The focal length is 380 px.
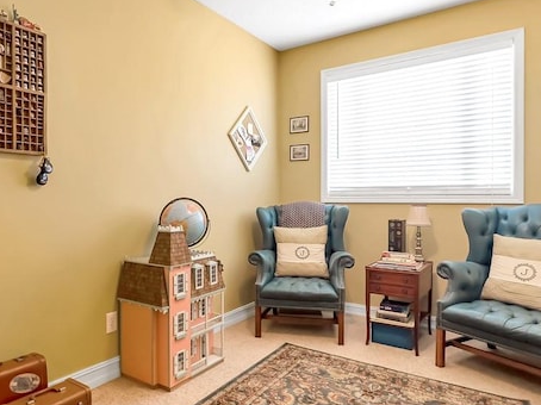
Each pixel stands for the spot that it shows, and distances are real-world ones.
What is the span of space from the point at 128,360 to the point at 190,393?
19.9 inches

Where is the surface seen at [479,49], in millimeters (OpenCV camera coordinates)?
(1714, -1265, 3360)

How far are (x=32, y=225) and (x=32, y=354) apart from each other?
69 centimetres

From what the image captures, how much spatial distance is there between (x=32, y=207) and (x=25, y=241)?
0.61 ft

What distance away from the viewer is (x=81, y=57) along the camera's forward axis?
225cm

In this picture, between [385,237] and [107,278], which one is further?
[385,237]

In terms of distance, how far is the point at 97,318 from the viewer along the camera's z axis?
236 cm

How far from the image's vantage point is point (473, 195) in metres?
3.40

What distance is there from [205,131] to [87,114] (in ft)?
3.69

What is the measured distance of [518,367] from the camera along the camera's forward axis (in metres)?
2.42

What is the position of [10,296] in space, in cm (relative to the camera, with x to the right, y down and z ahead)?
(-138, 50, 190)

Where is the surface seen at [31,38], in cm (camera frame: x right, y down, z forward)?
(-128, -87, 195)

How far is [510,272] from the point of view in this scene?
275 centimetres

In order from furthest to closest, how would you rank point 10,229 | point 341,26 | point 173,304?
point 341,26
point 173,304
point 10,229

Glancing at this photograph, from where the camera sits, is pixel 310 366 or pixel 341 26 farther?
pixel 341 26

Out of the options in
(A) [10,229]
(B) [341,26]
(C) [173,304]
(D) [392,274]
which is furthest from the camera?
(B) [341,26]

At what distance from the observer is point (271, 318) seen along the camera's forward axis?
136 inches

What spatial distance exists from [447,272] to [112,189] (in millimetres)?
2354

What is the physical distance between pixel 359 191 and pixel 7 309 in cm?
310

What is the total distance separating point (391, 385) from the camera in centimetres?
245

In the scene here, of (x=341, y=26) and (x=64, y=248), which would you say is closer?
(x=64, y=248)

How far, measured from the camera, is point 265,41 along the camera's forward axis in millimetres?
4026

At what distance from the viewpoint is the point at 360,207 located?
12.8ft
